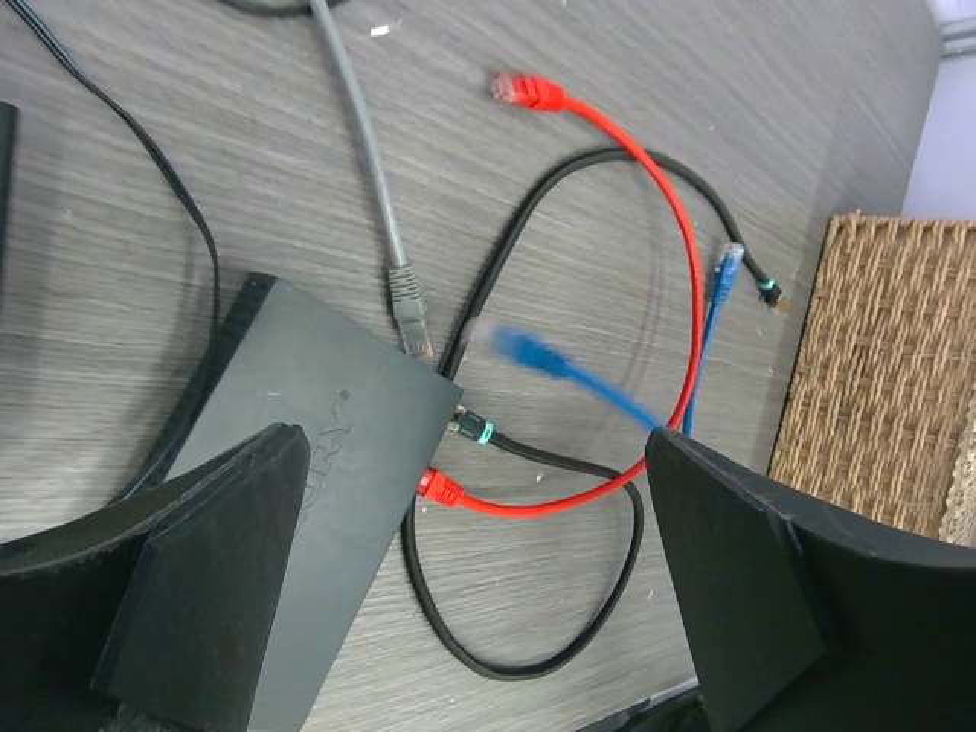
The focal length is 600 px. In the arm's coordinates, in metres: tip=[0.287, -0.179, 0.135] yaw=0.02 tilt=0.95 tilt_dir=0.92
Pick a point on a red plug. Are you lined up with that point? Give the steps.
Red plug: at (534, 92)
Going straight down, the gripper lands at: (307, 382)
Gap right in the image ≈ 0.121 m
Gap up in the image ≈ 0.121 m
Image right, in the arm's axes = (cos(yaw), sin(yaw)) = (cos(0.02), sin(0.02)) = (1.000, 0.020)
Image up, in the arm's axes = (-sin(yaw), cos(yaw)) = (-0.020, 1.000)
Move = gap right · image right + gap up · image up = 0.121 · (1.000, 0.020) + 0.121 · (-0.020, 1.000) = (0.119, 0.123) m
Goal = tip + move = (0.287, -0.179) + (0.119, 0.123) = (0.406, -0.056) m
Distance to move = √(0.119² + 0.123²) = 0.171 m
Lined up (within 0.02 m)? 0.171 ≥ 0.02, so no
